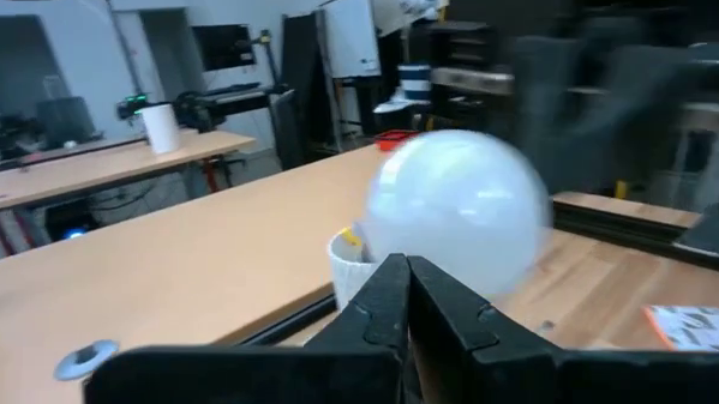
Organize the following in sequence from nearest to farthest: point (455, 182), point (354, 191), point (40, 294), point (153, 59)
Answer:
point (455, 182) < point (40, 294) < point (354, 191) < point (153, 59)

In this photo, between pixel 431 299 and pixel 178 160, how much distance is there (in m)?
2.12

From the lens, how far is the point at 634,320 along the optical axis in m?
0.43

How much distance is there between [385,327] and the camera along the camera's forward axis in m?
0.06

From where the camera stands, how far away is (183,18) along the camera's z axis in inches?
145.94

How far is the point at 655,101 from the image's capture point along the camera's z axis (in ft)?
0.48

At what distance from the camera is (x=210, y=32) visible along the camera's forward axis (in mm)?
2668

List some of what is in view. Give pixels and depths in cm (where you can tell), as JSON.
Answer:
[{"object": "glass globe", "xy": [391, 233]}, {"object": "bulb", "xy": [457, 209], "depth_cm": 12.0}]

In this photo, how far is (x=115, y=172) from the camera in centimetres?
181.5

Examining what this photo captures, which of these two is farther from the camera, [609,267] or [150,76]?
[150,76]

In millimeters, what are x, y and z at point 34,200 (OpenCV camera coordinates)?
(-1345, -4, 1609)

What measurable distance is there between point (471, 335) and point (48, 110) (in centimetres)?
355.7

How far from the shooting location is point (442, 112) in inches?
9.42

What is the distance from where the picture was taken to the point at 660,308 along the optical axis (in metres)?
0.44

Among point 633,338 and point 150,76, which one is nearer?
point 633,338

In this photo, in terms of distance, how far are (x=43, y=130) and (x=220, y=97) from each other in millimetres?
1206

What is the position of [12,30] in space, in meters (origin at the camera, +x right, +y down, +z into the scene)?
(-2.651, -1.311, 3.001)

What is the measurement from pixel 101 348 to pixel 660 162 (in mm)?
652
